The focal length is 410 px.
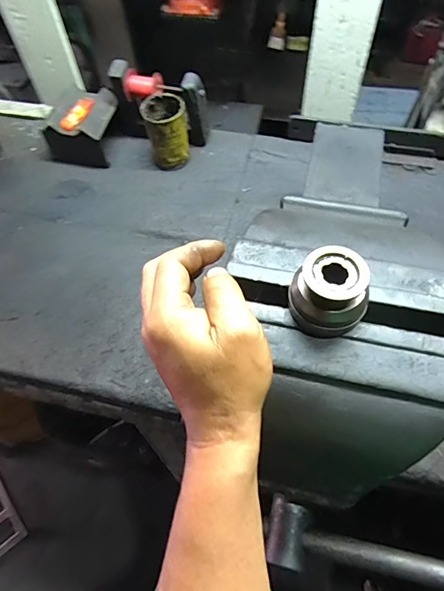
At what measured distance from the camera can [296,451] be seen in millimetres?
329

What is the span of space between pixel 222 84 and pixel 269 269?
121.1 centimetres

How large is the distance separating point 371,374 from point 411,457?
0.071 m

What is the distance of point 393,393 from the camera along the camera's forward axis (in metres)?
0.299

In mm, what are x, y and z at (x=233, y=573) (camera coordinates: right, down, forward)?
(7, 169, 251)

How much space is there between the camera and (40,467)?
1.225 m

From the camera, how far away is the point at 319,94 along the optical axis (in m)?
0.869

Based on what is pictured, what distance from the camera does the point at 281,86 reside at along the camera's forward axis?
49.87 inches

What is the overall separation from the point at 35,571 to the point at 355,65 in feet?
4.891

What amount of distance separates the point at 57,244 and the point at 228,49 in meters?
0.878

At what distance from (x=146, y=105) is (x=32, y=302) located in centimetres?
40.1

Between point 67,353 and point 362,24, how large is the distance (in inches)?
29.89

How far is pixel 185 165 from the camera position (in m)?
0.812

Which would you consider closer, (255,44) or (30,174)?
(30,174)

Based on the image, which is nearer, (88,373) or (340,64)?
(88,373)

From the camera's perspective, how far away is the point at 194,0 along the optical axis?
87.4cm

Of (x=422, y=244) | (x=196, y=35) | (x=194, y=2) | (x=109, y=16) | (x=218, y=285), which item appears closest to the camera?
(x=218, y=285)

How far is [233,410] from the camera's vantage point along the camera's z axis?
0.259 m

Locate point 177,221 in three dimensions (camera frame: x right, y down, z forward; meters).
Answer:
(-0.079, -0.133, 0.744)

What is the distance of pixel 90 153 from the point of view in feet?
2.640

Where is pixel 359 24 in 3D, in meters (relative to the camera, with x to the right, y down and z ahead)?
(0.247, -0.485, 0.742)

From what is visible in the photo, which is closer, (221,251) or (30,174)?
(221,251)

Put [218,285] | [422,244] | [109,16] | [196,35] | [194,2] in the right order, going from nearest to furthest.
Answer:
[218,285] → [422,244] → [194,2] → [109,16] → [196,35]
